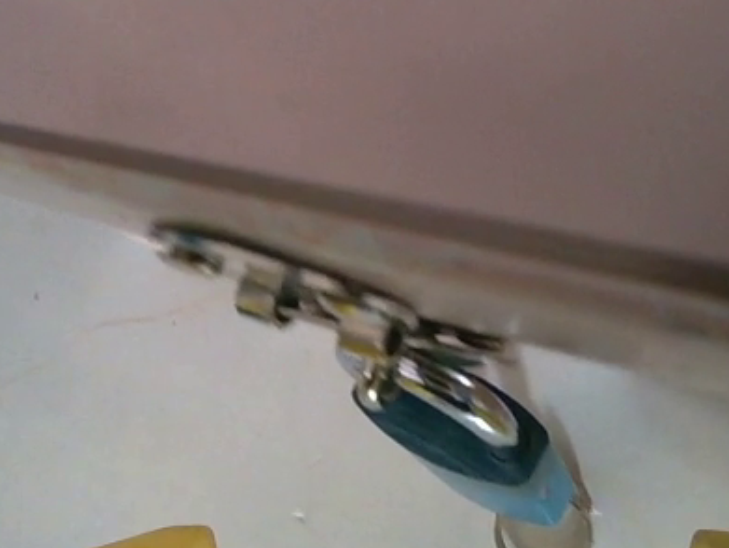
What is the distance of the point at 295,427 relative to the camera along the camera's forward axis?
5.52 inches

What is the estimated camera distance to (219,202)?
0.065 m

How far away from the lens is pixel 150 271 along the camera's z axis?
0.558 feet

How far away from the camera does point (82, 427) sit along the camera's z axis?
0.171 metres

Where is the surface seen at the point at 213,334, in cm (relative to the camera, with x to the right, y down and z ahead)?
(-3.1, 1.3, 15.6)

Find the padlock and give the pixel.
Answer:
(455, 425)

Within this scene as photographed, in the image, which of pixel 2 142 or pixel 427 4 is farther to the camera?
pixel 2 142

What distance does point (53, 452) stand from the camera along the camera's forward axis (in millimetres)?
174

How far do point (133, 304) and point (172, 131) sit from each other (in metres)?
0.111

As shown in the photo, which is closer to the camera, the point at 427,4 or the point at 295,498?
the point at 427,4

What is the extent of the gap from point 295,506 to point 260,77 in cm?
9.4

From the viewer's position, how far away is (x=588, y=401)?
0.112 metres

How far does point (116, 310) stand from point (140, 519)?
4.7 cm

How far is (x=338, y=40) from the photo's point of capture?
0.060 m

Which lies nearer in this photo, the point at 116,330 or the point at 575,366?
the point at 575,366

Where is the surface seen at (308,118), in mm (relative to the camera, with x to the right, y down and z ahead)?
(-4, -12, 60)

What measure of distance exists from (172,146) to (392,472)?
0.260ft

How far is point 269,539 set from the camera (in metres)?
0.138
